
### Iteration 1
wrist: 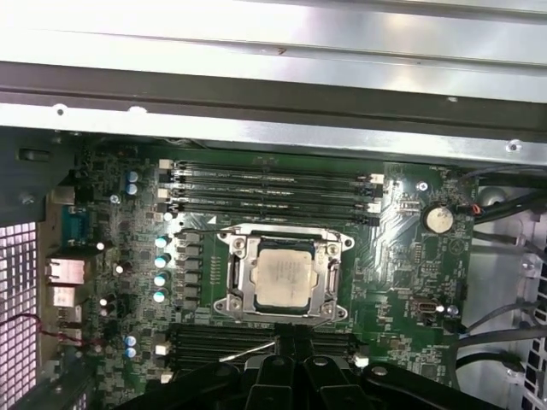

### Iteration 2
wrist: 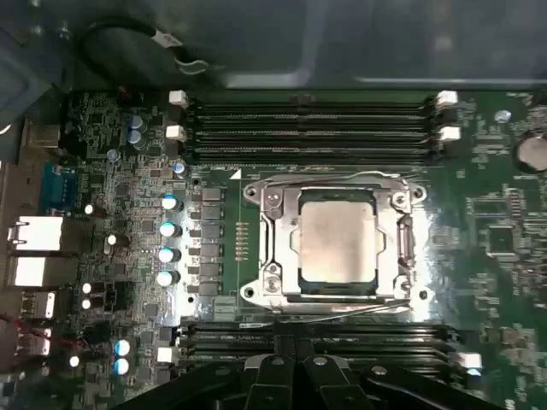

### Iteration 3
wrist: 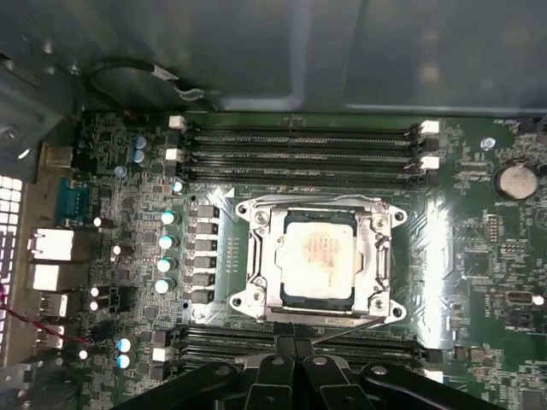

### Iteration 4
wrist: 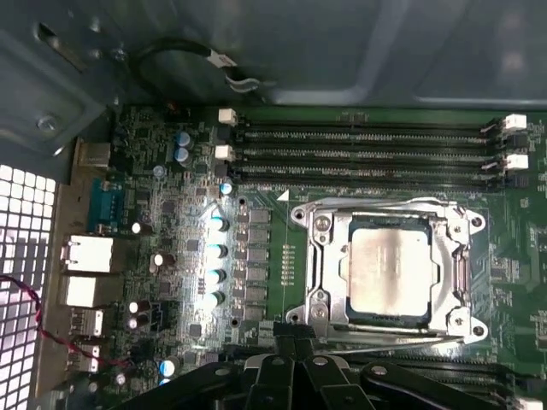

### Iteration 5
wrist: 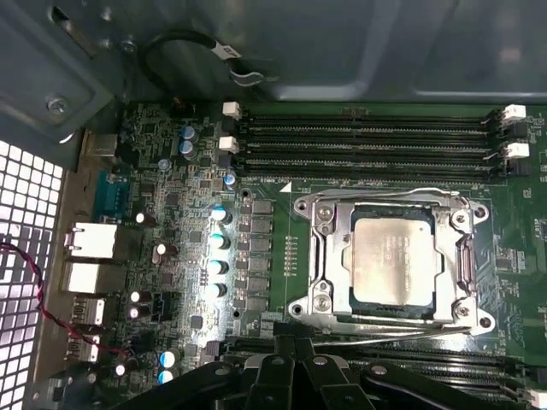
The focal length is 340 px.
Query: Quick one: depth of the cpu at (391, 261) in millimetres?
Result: 173 millimeters.
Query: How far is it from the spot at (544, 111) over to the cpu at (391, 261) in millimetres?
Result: 124 millimeters.
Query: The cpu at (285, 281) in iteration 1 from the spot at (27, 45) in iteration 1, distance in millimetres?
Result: 264 millimeters.
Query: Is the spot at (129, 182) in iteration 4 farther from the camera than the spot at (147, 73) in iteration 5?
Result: Yes.
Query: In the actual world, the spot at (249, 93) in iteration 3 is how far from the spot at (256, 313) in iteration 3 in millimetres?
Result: 132 millimeters.
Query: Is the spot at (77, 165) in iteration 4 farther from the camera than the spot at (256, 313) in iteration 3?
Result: No.
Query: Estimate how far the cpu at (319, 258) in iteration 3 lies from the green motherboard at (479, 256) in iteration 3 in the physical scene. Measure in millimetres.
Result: 96 millimeters.
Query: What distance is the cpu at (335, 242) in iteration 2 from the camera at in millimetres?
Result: 182 millimeters.
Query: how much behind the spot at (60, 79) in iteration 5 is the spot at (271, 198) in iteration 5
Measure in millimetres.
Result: 61 millimeters.
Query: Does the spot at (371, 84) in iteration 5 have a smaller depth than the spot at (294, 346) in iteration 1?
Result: No.
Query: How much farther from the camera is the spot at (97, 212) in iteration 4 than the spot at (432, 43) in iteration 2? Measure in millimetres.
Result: 26 millimeters.
